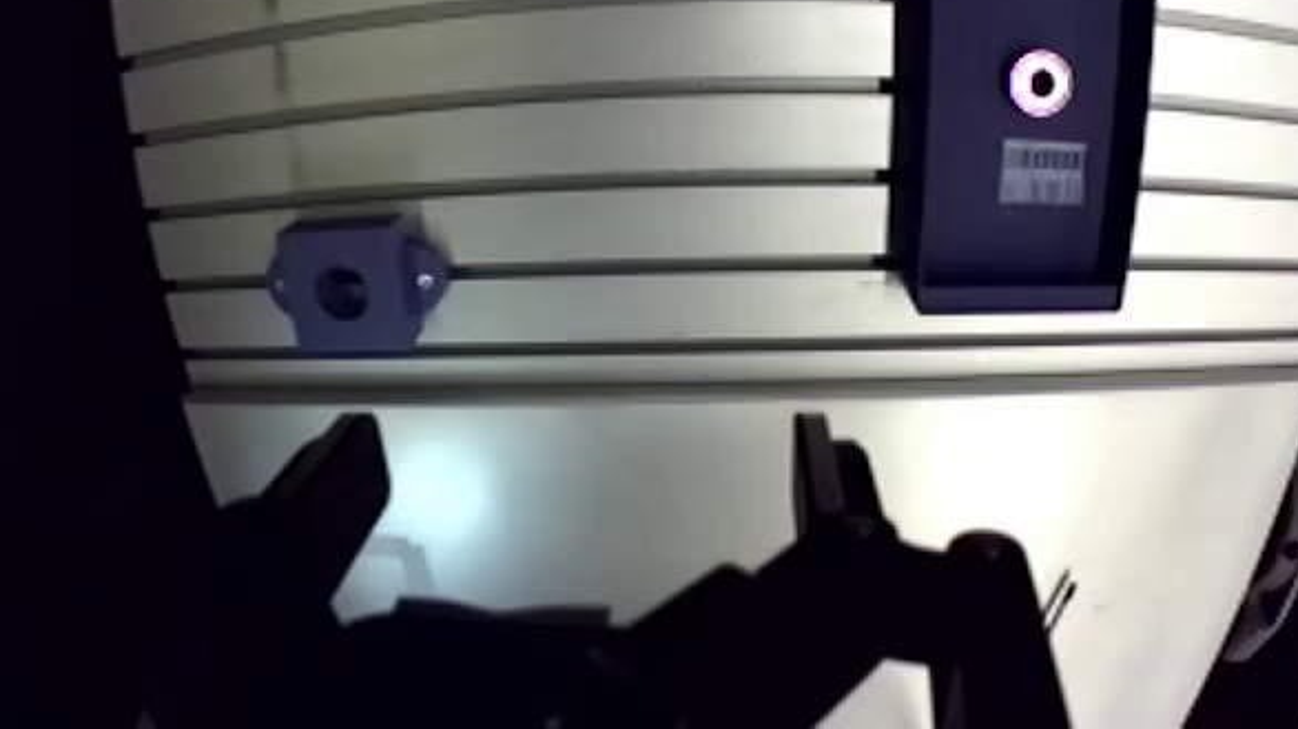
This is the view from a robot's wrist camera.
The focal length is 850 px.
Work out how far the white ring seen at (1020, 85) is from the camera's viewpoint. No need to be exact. 0.41 metres
